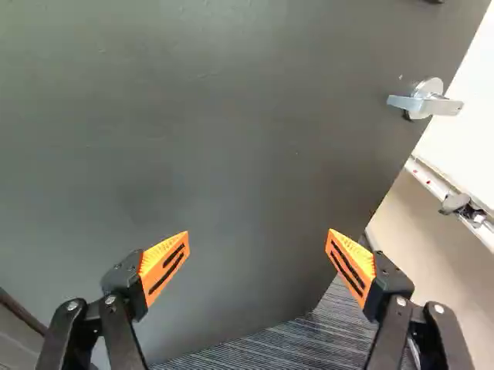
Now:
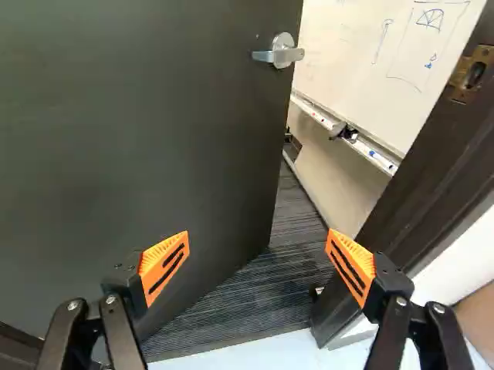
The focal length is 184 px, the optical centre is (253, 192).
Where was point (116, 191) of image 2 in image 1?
[180, 219]
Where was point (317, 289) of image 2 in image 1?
out of view
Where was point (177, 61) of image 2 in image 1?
[297, 94]
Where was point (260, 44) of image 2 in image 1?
[399, 87]
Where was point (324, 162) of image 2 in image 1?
[412, 230]
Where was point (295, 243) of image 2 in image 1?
[347, 321]
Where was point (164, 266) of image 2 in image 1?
on the gripper
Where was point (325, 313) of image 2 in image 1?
out of view
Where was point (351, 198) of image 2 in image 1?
[447, 295]
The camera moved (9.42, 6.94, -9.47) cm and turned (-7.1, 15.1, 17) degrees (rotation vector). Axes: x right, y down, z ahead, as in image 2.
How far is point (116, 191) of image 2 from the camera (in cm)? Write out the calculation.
Match in image 1: (180, 219)
Lens distortion: small
Corrected for the turn = (180, 219) rotated by (7.1, -15.1, -17) degrees = (129, 229)
Shift in y = 229 - 191 = 38 px
Pixels from centre = 229 - 192 = 37 px
Depth = (focal length * move down - pixels from centre * move ahead) / shift = (184 * 6.94 - 37 * (-9.47)) / 38 = (1276.96 - (-350.39)) / 38 = 1627.35 / 38 = 42.8 cm
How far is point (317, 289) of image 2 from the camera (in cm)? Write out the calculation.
Match in image 1: out of view, so can't triangulate
Depth ≈ 93.7 cm
